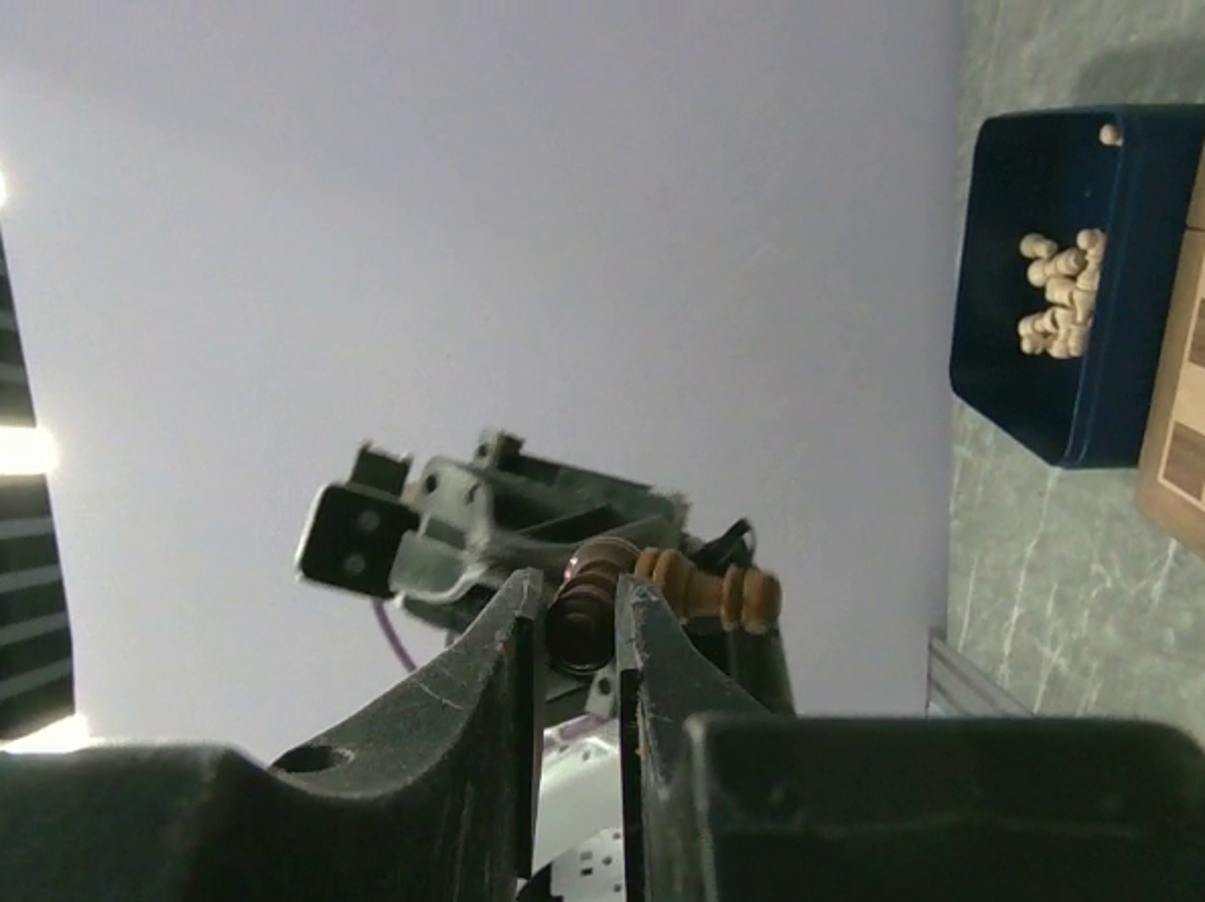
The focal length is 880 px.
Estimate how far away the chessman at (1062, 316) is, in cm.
54.3
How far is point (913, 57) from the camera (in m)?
0.757
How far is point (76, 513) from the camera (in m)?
0.840
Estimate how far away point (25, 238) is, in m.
0.797
